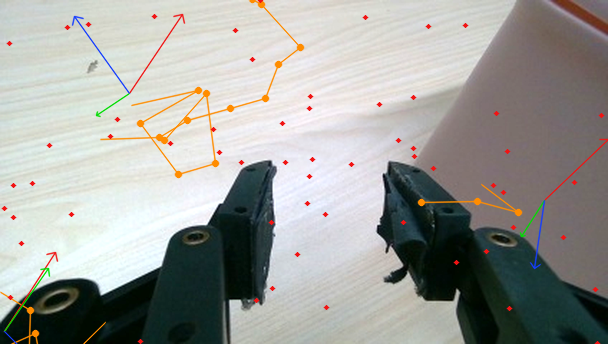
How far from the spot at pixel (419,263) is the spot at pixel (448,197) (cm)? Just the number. 1.9
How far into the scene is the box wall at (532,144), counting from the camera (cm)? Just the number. 12.0
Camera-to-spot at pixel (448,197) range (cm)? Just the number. 8.2
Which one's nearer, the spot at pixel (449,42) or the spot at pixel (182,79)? spot at pixel (182,79)
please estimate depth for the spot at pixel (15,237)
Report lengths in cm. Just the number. 16.1
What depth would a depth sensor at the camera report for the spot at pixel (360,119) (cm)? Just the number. 24.1
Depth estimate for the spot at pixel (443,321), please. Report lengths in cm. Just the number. 16.2
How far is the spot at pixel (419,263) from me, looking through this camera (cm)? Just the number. 7.8
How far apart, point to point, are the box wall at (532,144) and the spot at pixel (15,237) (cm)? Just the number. 24.8
